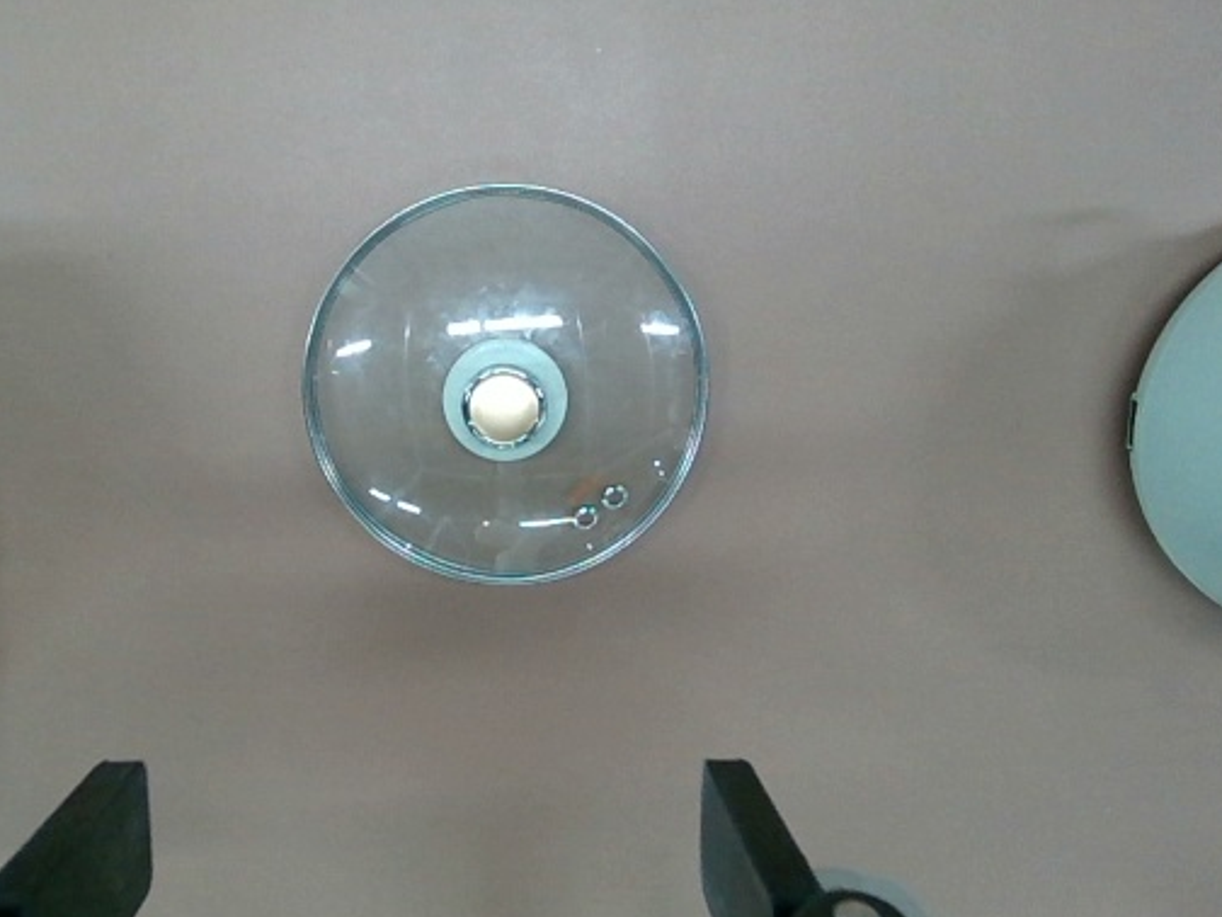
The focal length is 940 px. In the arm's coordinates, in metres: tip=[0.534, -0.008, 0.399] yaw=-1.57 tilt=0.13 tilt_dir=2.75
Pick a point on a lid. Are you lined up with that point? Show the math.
Lid: at (505, 382)
Going straight down, the gripper lands at: (500, 406)
Gap right in the image ≈ 0.003 m
Gap up in the image ≈ 0.013 m
Image right, in the arm's axes = (cos(yaw), sin(yaw)) = (cos(-1.57), sin(-1.57)) = (0.001, -1.000)
Image up, in the arm's axes = (-sin(yaw), cos(yaw)) = (1.000, 0.001)
Move = gap right * image right + gap up * image up = 0.003 * (0.001, -1.000) + 0.013 * (1.000, 0.001) = (0.013, -0.003) m
Target = tip + move = (0.534, -0.008) + (0.013, -0.003) = (0.547, -0.011) m
Distance to move = sqrt(0.013^2 + (-0.003)^2) = 0.013 m
Lined up (within 0.02 m)? 0.013 < 0.02, so yes
